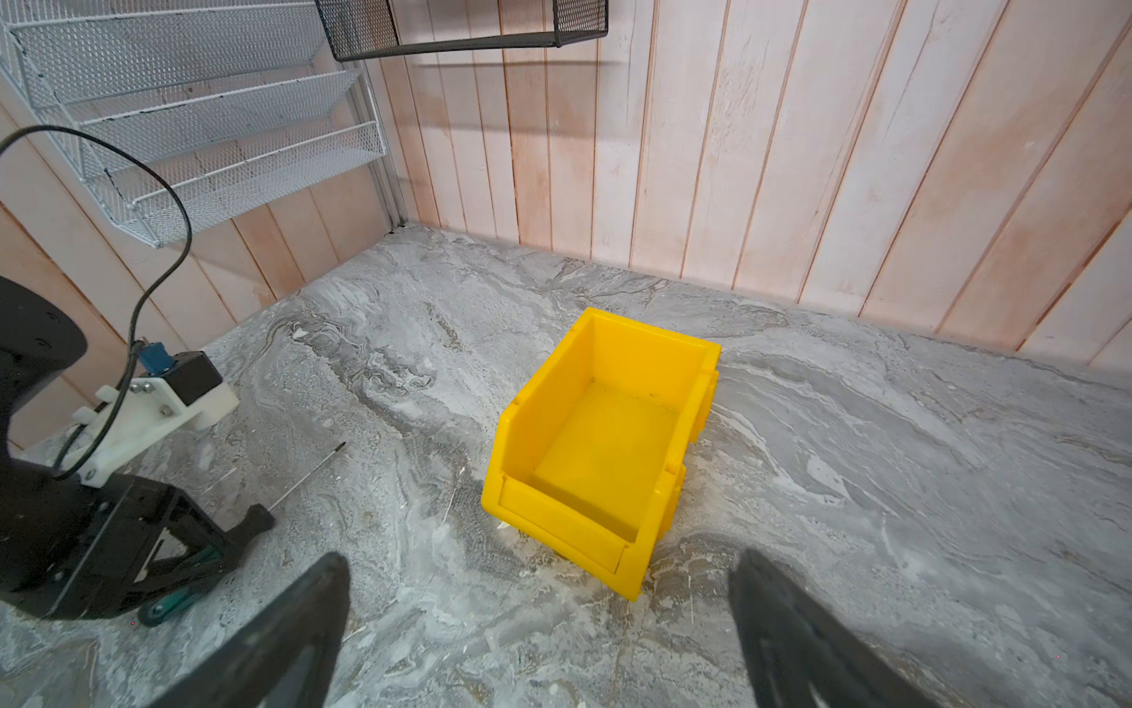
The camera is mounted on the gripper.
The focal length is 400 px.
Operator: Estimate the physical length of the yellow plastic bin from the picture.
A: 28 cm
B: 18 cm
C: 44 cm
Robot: B
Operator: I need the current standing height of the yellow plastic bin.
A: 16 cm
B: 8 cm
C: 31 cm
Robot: B
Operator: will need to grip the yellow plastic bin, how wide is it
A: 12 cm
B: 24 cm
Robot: A
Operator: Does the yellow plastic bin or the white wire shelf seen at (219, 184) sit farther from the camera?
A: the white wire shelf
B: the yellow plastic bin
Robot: A
